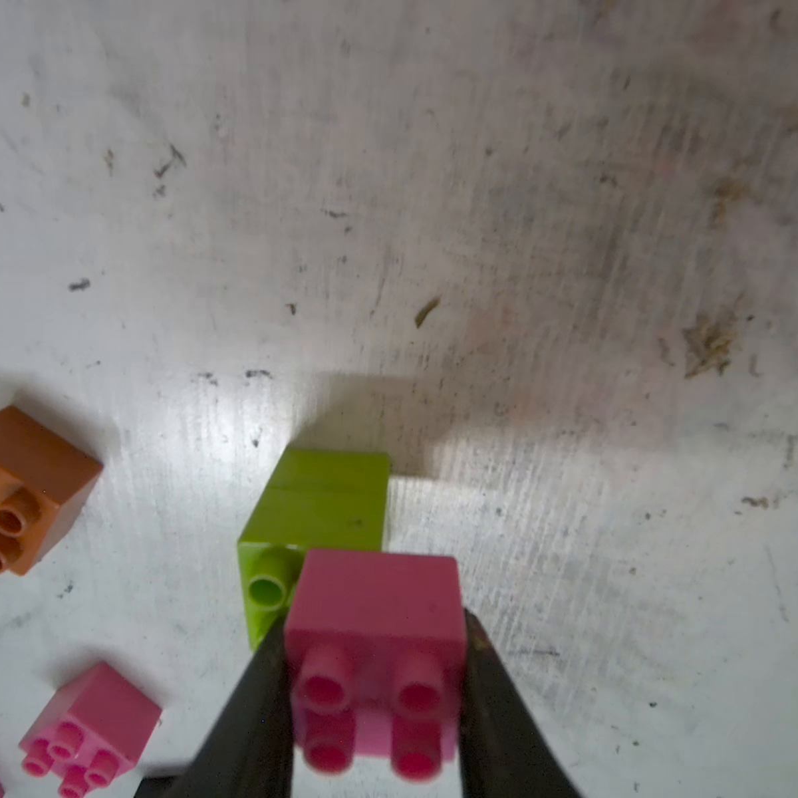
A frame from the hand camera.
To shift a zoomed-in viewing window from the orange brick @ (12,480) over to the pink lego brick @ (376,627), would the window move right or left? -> right
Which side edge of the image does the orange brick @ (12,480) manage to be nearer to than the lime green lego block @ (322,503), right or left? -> left
